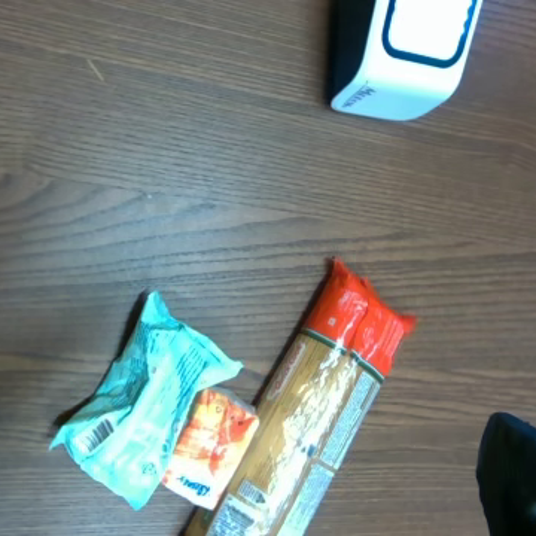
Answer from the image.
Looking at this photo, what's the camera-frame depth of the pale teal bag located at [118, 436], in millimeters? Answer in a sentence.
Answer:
I'd estimate 324 mm.
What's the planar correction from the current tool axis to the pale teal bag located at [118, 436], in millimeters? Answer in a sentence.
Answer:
Move the gripper 65 mm to the left and 171 mm down.
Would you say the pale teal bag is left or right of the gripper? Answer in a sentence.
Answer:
I'm going with left.
